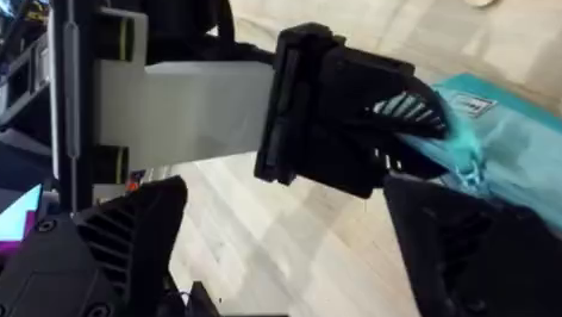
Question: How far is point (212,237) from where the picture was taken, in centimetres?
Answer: 71.5 cm

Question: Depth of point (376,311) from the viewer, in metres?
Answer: 0.413 m

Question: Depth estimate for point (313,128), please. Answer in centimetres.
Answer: 28.0 cm

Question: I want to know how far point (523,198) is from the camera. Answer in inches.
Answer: 9.0 in

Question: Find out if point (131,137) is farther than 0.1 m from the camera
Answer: yep

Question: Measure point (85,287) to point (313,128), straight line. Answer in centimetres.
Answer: 18.6 cm

